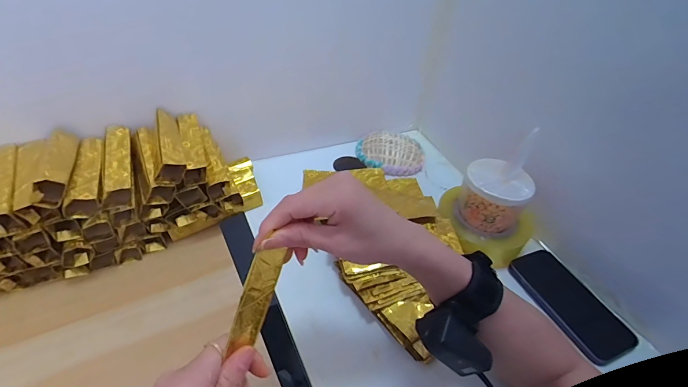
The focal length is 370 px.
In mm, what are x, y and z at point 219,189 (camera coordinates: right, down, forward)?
(-165, -6, 484)

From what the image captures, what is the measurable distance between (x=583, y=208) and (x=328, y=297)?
363 millimetres

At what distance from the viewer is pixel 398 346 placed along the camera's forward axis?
398 mm

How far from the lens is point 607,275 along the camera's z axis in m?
0.548

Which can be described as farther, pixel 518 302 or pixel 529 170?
pixel 529 170

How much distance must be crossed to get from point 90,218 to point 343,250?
321 millimetres

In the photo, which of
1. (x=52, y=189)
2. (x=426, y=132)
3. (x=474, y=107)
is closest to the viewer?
(x=52, y=189)

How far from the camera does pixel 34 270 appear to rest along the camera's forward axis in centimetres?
43.1

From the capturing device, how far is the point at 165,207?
46.2 centimetres

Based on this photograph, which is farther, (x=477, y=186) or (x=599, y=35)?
(x=477, y=186)

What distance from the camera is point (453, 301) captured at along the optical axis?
31.2 centimetres

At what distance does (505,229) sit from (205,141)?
0.431 meters

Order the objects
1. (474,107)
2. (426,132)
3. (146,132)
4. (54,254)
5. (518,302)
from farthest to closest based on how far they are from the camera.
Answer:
(426,132), (474,107), (146,132), (54,254), (518,302)

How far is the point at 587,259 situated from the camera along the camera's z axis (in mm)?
558

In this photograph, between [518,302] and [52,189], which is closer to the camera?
[518,302]

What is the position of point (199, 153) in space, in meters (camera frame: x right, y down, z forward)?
(-0.184, -0.050, 0.465)

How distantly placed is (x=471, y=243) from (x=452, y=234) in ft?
0.113

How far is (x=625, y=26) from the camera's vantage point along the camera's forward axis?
0.655 ft

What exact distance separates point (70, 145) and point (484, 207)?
1.704 ft

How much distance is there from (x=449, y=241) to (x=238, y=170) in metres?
0.331

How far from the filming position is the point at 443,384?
1.209ft

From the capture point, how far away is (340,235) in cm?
26.8

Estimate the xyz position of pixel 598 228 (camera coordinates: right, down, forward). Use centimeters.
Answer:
(34.9, 4.8, 50.1)
